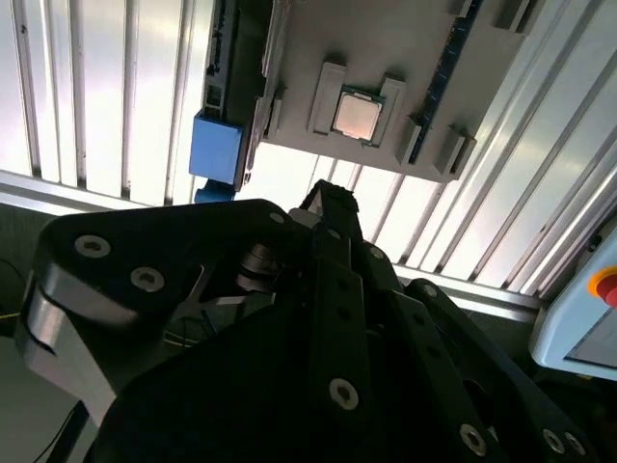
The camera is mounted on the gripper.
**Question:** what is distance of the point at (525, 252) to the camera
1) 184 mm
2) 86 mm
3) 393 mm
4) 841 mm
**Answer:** 3

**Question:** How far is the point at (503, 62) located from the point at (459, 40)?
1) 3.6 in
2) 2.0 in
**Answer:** 2

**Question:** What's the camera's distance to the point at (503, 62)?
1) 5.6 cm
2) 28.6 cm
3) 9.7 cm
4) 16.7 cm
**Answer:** 2

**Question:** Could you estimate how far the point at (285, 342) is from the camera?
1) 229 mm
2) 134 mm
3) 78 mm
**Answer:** 3

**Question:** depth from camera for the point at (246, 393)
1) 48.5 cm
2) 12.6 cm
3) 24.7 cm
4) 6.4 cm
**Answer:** 4

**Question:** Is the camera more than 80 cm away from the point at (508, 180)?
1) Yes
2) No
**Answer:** 2

